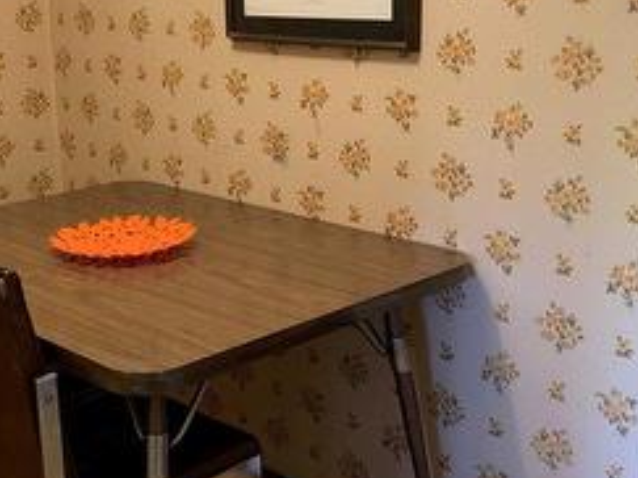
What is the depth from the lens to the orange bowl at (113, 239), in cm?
225.2
